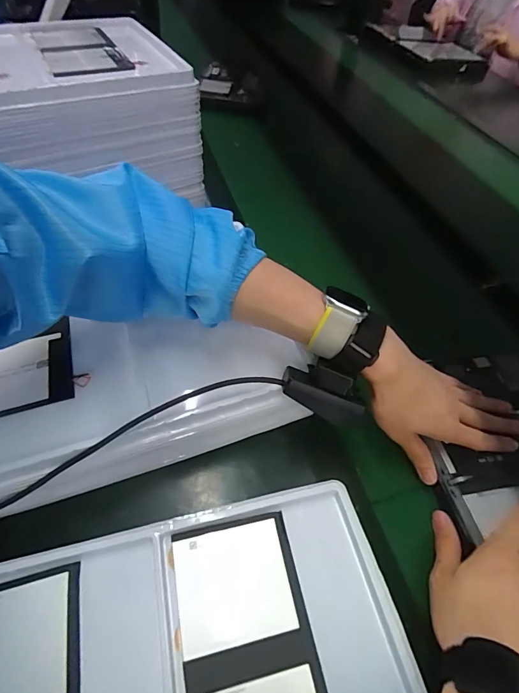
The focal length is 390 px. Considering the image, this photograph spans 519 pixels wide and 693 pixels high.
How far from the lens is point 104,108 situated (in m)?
0.407

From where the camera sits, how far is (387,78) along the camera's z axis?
1.107 meters

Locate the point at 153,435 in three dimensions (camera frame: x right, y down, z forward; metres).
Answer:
(-0.091, 0.074, 0.335)

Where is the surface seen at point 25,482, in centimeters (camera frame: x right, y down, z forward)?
(-18.6, 10.7, 31.2)

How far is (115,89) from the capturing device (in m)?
0.396

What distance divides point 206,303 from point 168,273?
3.8cm

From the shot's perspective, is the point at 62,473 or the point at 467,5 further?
the point at 467,5

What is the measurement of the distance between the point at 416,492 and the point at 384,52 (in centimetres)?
136.1

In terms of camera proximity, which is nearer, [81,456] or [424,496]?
[81,456]

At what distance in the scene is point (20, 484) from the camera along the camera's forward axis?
0.312m

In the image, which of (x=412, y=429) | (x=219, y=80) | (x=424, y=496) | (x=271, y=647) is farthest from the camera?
(x=219, y=80)

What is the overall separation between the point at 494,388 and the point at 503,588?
208mm

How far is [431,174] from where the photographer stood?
2.686ft

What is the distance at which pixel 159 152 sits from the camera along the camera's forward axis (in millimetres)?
476

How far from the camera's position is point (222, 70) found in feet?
3.008

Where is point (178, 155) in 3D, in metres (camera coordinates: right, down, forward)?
(-0.105, -0.248, 0.490)

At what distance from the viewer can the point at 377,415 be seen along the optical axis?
35.5cm

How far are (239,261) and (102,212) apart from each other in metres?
0.105

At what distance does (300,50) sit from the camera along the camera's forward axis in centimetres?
133.8

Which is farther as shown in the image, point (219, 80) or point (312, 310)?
point (219, 80)

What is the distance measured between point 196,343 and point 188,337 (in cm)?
1.1

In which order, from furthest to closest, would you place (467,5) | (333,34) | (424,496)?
(467,5)
(333,34)
(424,496)

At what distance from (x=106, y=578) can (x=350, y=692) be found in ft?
0.614
